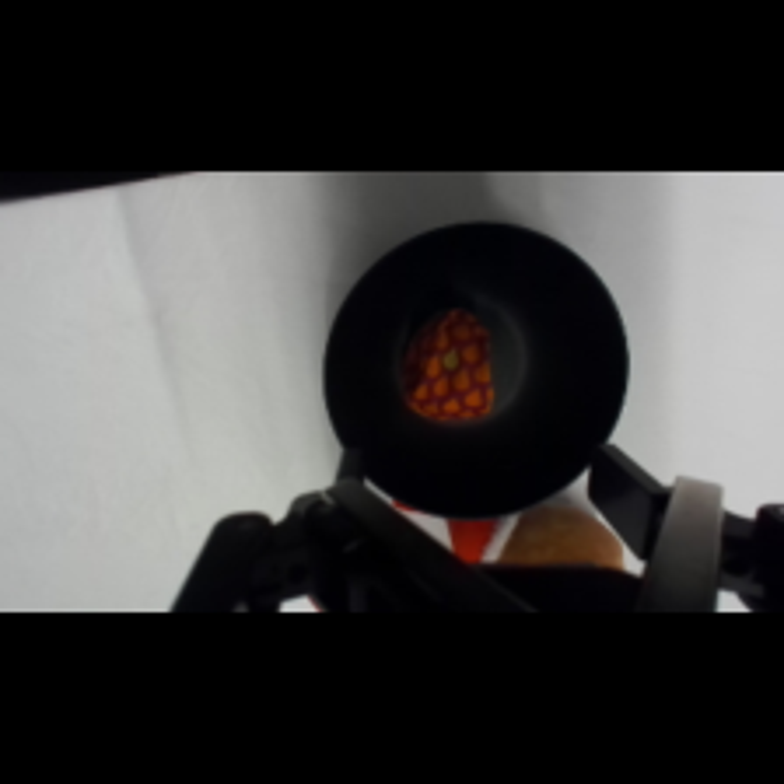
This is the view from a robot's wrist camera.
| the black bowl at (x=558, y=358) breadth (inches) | 7 |
